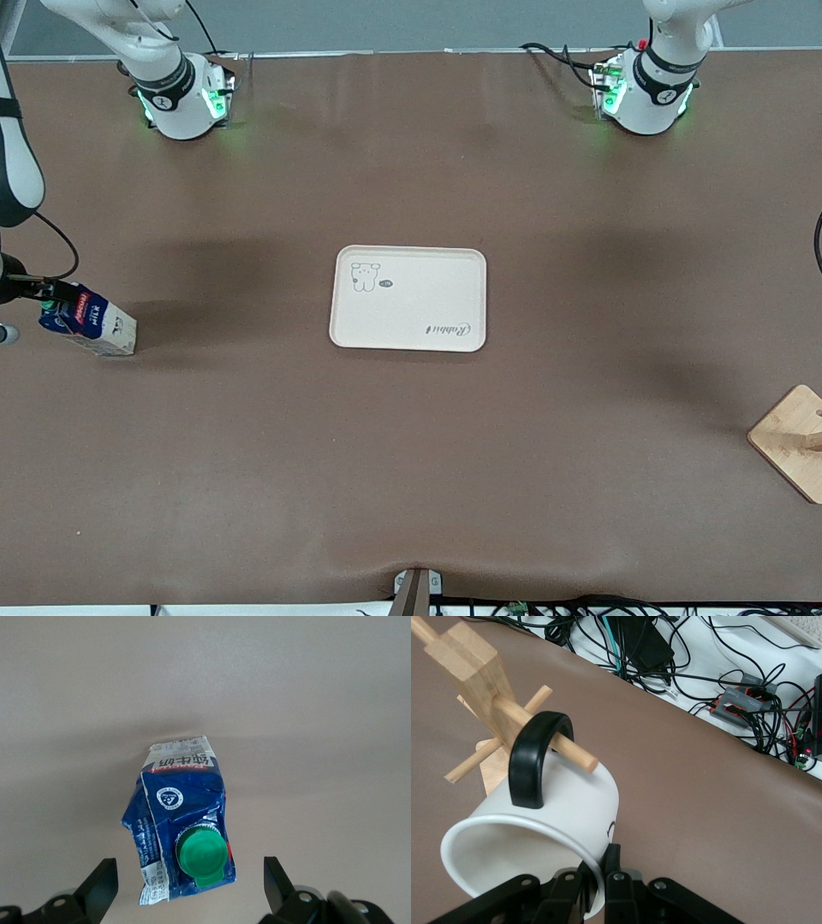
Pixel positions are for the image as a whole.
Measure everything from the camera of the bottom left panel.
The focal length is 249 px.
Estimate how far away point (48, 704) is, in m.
0.30
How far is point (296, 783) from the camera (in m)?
0.36
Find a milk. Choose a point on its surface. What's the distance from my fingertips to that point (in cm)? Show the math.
Where the fingertips would meet: at (190, 861), depth ≈ 16.4 cm
Milk: at (183, 809), depth ≈ 15.5 cm
Forward = object depth - fingertip depth = 15.5 - 16.4 = -0.9 cm
Right of the fingertips ≈ -0.4 cm
Down from the fingertips ≈ -3.6 cm
Straight-line distance = √(forward² + right² + down²) = √((-0.9)² + (-0.4)² + (-3.6)²) = 3.7 cm
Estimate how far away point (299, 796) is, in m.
0.37
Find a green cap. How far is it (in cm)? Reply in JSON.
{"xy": [200, 855], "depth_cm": 15.0}
